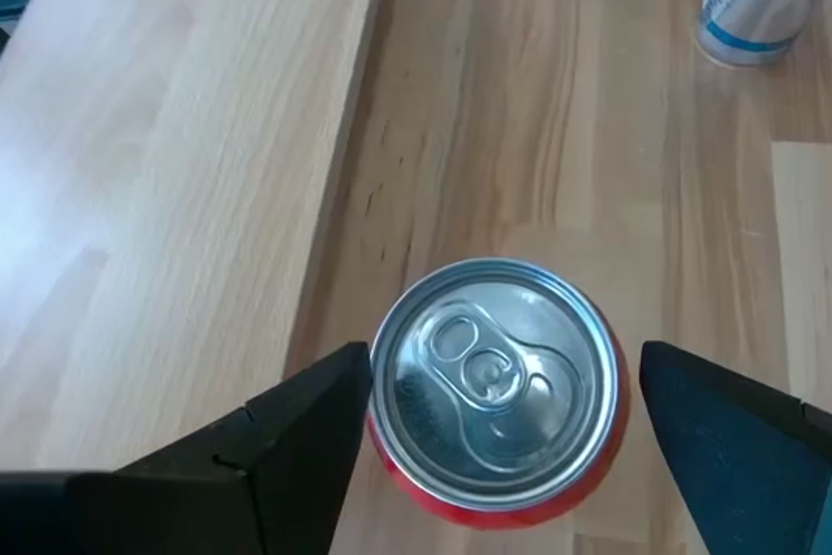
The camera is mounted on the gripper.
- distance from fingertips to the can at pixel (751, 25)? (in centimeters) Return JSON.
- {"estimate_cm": 24.3}
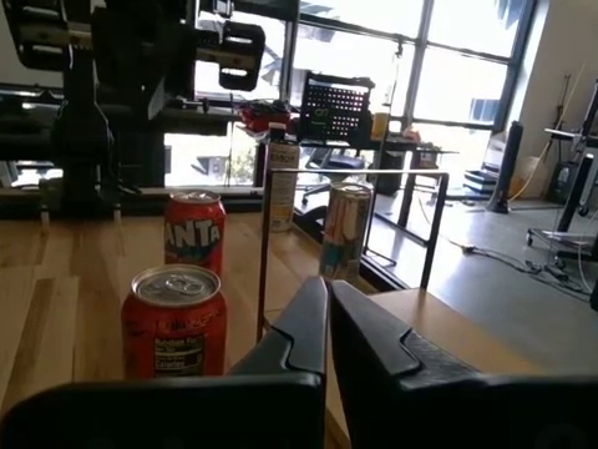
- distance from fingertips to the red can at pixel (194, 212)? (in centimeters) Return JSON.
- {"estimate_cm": 33.0}
